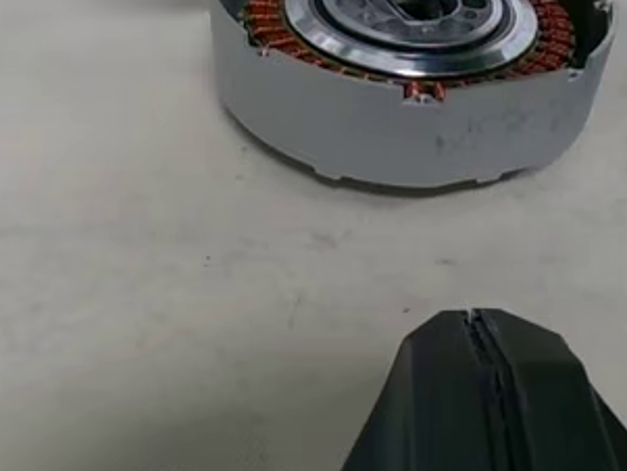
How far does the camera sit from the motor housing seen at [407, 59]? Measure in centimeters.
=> 17.6 centimetres
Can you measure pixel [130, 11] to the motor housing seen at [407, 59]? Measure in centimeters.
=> 9.6 centimetres
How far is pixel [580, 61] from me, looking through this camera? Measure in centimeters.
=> 18.2 centimetres
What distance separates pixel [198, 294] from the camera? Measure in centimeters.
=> 15.6 centimetres
